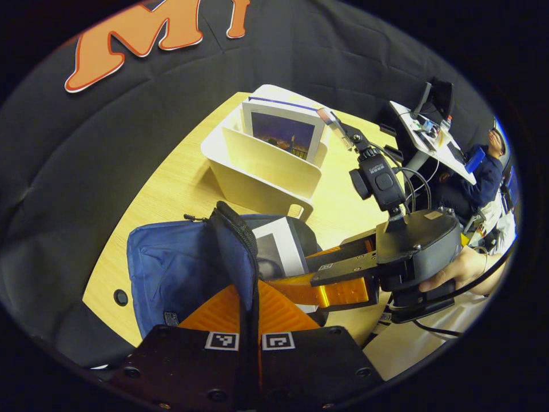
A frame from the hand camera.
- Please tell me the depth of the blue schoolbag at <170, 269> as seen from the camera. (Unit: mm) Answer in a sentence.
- The estimated depth of the blue schoolbag at <170, 269> from the camera is 290mm.
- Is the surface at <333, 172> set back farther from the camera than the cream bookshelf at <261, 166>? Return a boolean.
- True
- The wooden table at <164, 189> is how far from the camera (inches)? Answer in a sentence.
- The range from the camera to the wooden table at <164, 189> is 18.1in.
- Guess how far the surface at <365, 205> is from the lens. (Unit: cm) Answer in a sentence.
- From where the picture was taken, the surface at <365, 205> is about 47.9cm away.
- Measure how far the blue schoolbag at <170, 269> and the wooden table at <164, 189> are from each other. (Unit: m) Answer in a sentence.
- The direct distance between the blue schoolbag at <170, 269> and the wooden table at <164, 189> works out to 0.287m.
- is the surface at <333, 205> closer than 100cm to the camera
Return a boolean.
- True
